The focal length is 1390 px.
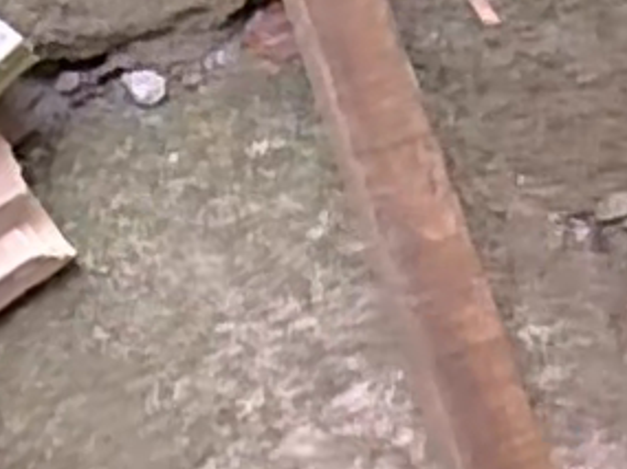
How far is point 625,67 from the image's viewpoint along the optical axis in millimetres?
645

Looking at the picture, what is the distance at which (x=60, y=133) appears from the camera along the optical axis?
2.166 ft

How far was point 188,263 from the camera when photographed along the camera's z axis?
24.50 inches

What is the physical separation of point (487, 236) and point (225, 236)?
118mm

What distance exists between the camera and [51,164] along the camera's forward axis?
0.643m

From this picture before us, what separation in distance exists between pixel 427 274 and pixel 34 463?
192 mm

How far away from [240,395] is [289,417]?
0.023 meters

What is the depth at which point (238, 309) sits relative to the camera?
24.47 inches

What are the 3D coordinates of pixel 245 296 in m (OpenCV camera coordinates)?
(-0.030, 0.027, 0.621)

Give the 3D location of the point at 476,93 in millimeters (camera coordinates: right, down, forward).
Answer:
(75, -65, 640)

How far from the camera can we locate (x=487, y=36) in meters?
0.642

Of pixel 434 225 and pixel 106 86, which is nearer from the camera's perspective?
pixel 434 225

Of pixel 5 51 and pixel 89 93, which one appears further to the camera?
pixel 89 93

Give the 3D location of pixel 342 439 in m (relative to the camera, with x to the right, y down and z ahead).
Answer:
(0.012, 0.089, 0.616)

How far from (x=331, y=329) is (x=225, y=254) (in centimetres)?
5.7

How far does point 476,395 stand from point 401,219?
0.250ft

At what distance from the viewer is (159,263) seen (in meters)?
0.622

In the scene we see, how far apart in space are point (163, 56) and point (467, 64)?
0.467ft

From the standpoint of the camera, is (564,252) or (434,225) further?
(564,252)

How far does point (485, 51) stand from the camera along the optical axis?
0.641m

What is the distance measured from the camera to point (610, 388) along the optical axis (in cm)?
63.5
